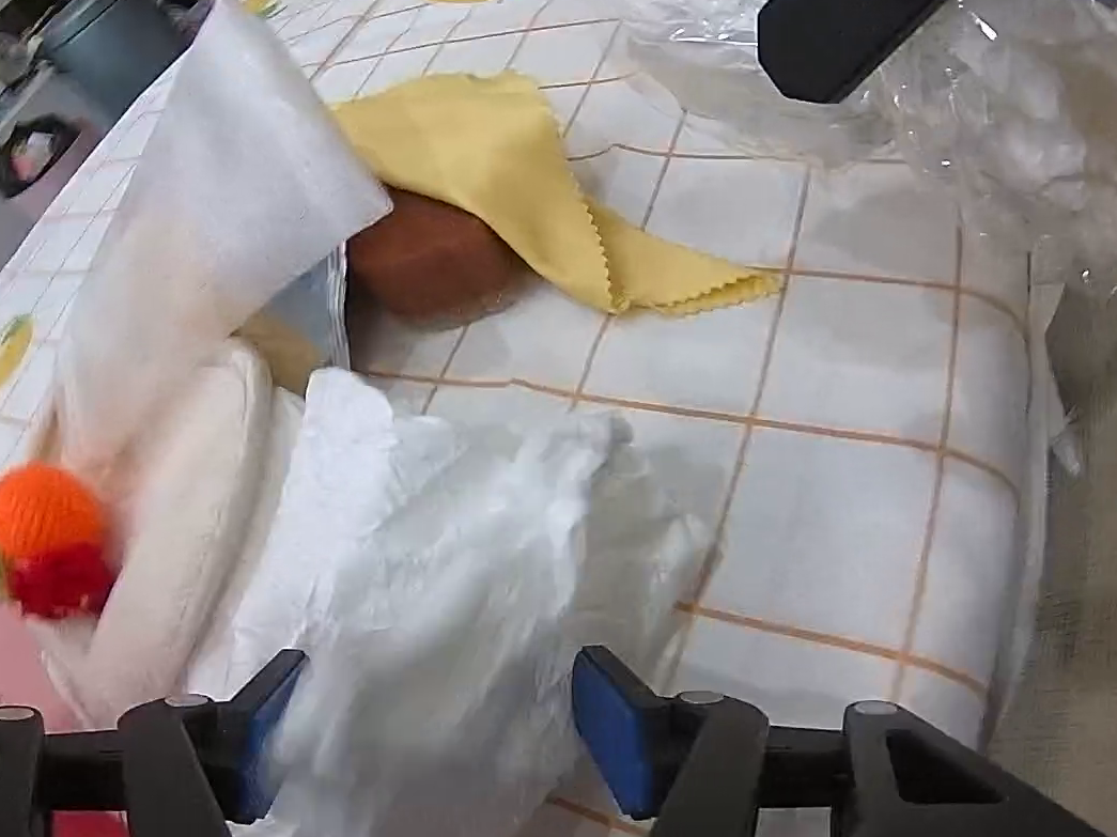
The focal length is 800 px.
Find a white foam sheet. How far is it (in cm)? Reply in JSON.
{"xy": [225, 190], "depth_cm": 18.0}
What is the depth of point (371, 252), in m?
0.202
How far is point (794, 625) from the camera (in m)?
0.129
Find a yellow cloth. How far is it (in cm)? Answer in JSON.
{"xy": [524, 169], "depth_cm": 19.3}
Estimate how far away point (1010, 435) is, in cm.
12.6
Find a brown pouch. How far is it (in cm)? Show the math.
Pixel: (433, 260)
Edges: (438, 328), (443, 203)
Span in pixels = √((443 − 438)² + (328 − 203)²) = 125 px
Physical span ≈ 3.3 cm
Distance from the camera = focal length × physical span / span in pixels = 800 × 3.3 / 125 = 21.1 cm
